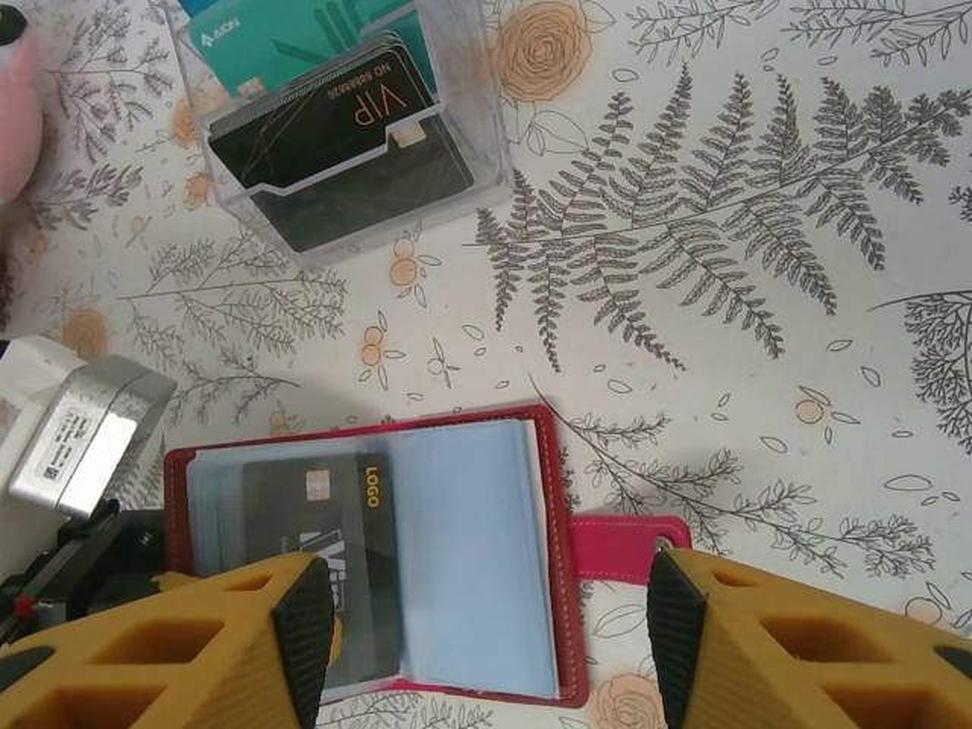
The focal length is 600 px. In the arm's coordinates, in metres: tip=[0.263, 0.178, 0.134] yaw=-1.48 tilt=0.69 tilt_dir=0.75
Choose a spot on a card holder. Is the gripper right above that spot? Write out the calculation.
Card holder: at (612, 547)
Spot straight below the gripper: (650, 485)
Error right in the image ≈ -0.013 m
Error up in the image ≈ -0.021 m
Image right, in the arm's axes = (cos(yaw), sin(yaw)) = (cos(-1.48), sin(-1.48)) = (0.091, -0.996)
Image up, in the arm's axes = (-sin(yaw), cos(yaw)) = (0.996, 0.091)
Move = error right * image right + error up * image up = -0.013 * (0.091, -0.996) + (-0.021) * (0.996, 0.091) = (-0.022, 0.011) m
Goal = tip + move = (0.263, 0.178) + (-0.022, 0.011) = (0.241, 0.189) m
Length of the move = sqrt((-0.022)^2 + 0.011^2) = 0.025 m
Lined up (within 0.02 m)? 0.025 >= 0.02, so no
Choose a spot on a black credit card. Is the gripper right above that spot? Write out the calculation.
Black credit card: at (298, 132)
Spot straight below the gripper: (650, 485)
Error right in the image ≈ -0.113 m
Error up in the image ≈ 0.126 m
Image right, in the arm's axes = (cos(yaw), sin(yaw)) = (cos(-1.48), sin(-1.48)) = (0.091, -0.996)
Image up, in the arm's axes = (-sin(yaw), cos(yaw)) = (0.996, 0.091)
Move = error right * image right + error up * image up = -0.113 * (0.091, -0.996) + 0.126 * (0.996, 0.091) = (0.115, 0.124) m
Goal = tip + move = (0.263, 0.178) + (0.115, 0.124) = (0.378, 0.302) m
Length of the move = sqrt(0.115^2 + 0.124^2) = 0.169 m
Lined up (within 0.02 m)? 0.169 >= 0.02, so no
